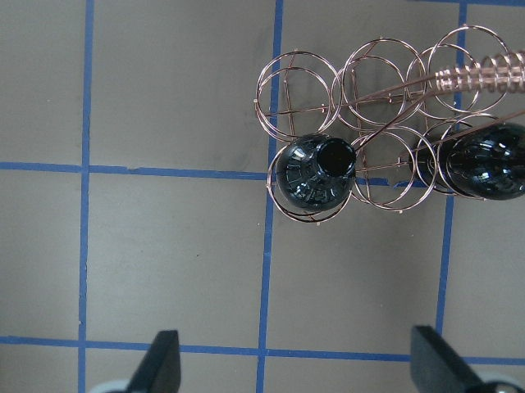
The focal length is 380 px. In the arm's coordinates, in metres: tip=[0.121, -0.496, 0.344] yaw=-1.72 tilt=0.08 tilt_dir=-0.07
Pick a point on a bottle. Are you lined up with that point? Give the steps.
Bottle: pixel (316, 165)
Where the gripper would land: (276, 236)
Offset right in the image: about 0.022 m
Offset up in the image: about 0.077 m
Image right, in the arm's axes = (cos(yaw), sin(yaw)) = (cos(-1.72), sin(-1.72)) = (-0.149, -0.989)
Image up, in the arm's axes = (-sin(yaw), cos(yaw)) = (0.989, -0.149)
Move = offset right * image right + offset up * image up = 0.022 * (-0.149, -0.989) + 0.077 * (0.989, -0.149) = (0.073, -0.033) m
Goal = tip + move = (0.121, -0.496) + (0.073, -0.033) = (0.194, -0.529) m
Distance to move = sqrt(0.073^2 + (-0.033)^2) = 0.080 m
Lined up (within 0.02 m)? 0.080 >= 0.02, so no
